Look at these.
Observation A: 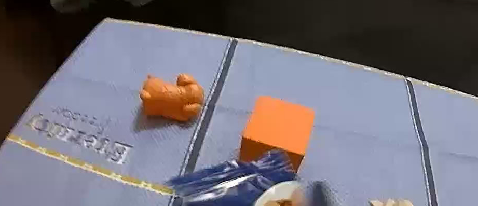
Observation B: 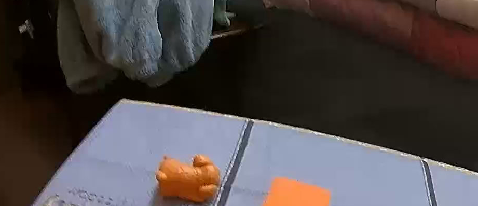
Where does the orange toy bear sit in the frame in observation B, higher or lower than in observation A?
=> lower
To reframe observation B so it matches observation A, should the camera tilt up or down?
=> down
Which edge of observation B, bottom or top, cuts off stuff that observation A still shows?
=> bottom
